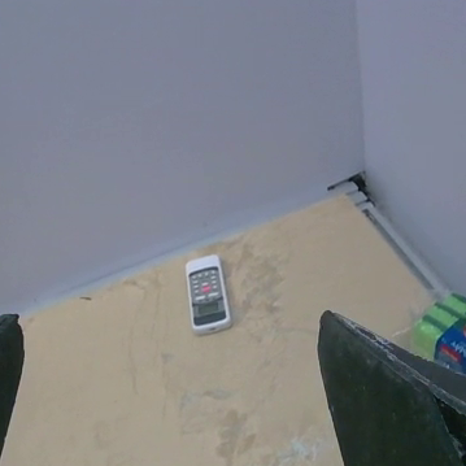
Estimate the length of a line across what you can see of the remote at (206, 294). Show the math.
Actual size ≈ 5.1 cm
Endpoints: (189, 297), (225, 291)
Size in pixels = sqrt((225 - 189)^2 + (297 - 291)^2) = 36 px
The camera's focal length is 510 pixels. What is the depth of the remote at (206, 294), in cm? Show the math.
Distance from the camera = focal length * actual size / size in pixels = 510 * 5.1 / 36 = 72.2 cm
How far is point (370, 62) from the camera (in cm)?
66.9
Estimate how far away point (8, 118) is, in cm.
65.0
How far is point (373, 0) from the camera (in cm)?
60.5
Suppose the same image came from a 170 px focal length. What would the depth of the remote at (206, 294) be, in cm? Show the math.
Distance from the camera = focal length * actual size / size in pixels = 170 * 5.1 / 36 = 24.1 cm
